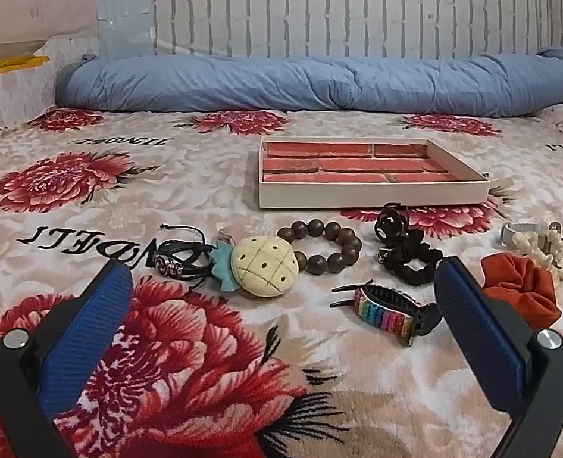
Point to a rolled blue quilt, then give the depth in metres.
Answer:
[328, 81], 1.019 metres

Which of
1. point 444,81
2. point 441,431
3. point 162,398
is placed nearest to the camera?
point 441,431

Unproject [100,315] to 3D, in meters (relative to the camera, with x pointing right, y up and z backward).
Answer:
(-0.050, -0.026, -0.093)

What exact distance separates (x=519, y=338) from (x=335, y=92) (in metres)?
1.05

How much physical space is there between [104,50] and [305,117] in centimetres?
102.0

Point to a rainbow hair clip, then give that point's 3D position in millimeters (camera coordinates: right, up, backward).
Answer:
(385, 311), at (79, -66, -272)

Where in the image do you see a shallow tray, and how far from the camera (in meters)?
[370, 195], 0.464 meters

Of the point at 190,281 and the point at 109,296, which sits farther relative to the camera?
the point at 190,281

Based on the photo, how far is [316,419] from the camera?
20.0 cm

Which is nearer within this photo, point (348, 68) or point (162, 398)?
point (162, 398)

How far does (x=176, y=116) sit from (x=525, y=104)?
111.7cm

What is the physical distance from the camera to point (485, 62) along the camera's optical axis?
104.1cm

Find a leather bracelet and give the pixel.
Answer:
(180,256)

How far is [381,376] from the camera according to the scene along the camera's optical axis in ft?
0.76

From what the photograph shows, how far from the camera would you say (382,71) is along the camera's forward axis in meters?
1.06

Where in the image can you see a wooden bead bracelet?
(322, 249)

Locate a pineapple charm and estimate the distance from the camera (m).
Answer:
(265, 268), 0.302 m

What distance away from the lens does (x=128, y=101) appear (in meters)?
1.05

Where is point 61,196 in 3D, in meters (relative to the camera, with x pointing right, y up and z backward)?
(-0.336, 0.036, -0.491)

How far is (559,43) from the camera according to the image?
3.812 ft

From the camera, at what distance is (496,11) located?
121.3 centimetres

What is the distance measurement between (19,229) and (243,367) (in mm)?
365

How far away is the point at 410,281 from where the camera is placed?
1.081ft
